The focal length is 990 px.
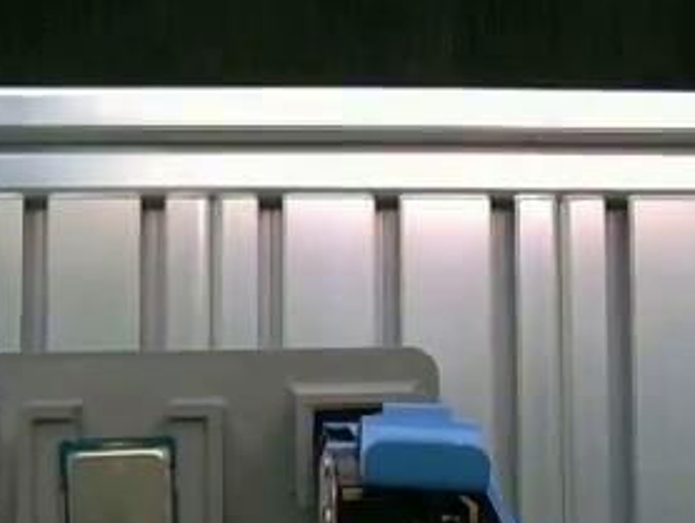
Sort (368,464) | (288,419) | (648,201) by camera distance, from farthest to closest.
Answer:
(648,201), (288,419), (368,464)

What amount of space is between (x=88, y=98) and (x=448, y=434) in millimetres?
243

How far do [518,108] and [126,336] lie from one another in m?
0.154

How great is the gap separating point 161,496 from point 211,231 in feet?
0.295

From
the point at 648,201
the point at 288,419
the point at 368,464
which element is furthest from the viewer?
the point at 648,201

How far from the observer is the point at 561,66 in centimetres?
119.2

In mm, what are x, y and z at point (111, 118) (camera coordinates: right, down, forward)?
(-80, -48, 339)

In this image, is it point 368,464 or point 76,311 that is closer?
point 368,464

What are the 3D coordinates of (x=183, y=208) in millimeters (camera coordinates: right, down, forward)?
(-55, -17, 335)

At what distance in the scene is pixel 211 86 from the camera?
1176mm

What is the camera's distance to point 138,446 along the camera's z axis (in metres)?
0.307

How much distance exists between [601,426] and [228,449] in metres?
0.125

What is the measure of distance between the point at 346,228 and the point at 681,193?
0.384 feet

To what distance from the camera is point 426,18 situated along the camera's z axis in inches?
46.98

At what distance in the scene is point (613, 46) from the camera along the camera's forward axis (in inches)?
47.17

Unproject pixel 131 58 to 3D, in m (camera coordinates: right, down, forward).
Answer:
(-0.254, -0.236, 1.176)

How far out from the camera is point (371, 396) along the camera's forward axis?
0.314 meters

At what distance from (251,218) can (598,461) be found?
143mm

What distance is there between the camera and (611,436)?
0.333 meters

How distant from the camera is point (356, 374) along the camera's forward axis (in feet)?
1.060

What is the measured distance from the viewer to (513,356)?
1.102 feet
